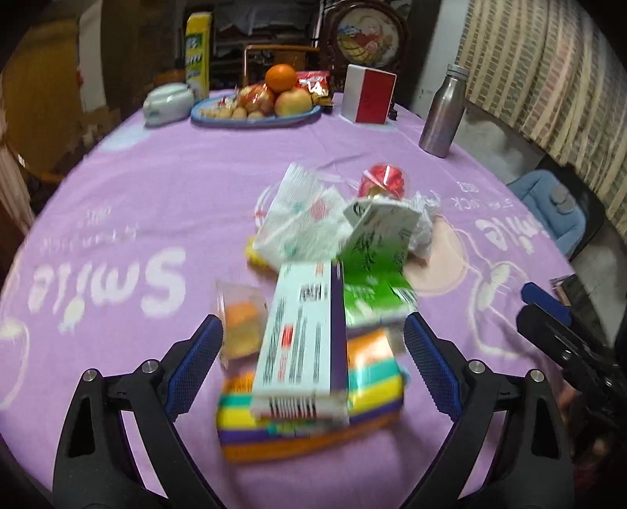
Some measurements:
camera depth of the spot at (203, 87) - 48.1 centimetres
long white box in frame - Y
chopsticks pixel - not in the image
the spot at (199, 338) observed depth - 8.7 centimetres
